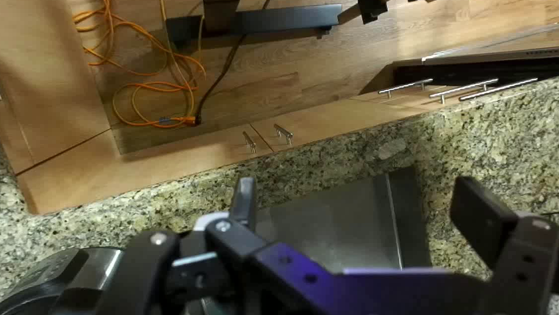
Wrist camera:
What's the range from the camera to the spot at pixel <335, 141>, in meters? That's 0.697 meters.
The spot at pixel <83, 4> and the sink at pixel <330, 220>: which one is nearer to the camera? The sink at pixel <330, 220> is in front.
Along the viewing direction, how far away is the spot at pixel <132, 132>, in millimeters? Around 1419 millimeters.
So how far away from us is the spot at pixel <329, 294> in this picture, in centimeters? The depth is 7.9 centimeters.
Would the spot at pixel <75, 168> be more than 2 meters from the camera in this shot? No
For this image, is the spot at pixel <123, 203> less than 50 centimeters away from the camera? No
